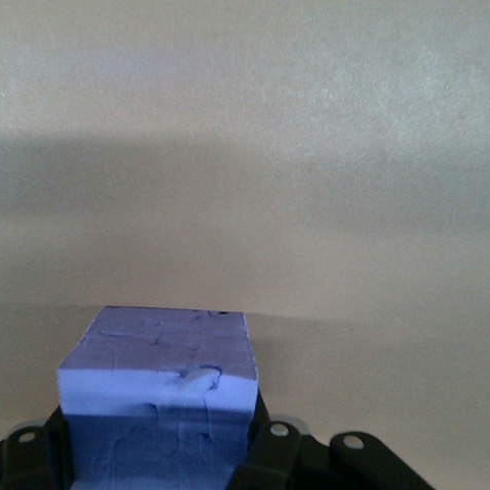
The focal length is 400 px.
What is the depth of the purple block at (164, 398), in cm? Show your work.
Real size ≈ 5.9 cm
Edges: (60, 398), (255, 398)
Size in the image = 255 - 60 = 195 px
Depth = focal length × real size / size in the image = 400 × 5.9 / 195 = 12.1 cm
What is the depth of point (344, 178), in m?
0.155
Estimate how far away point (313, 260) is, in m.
0.164
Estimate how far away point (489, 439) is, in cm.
18.3
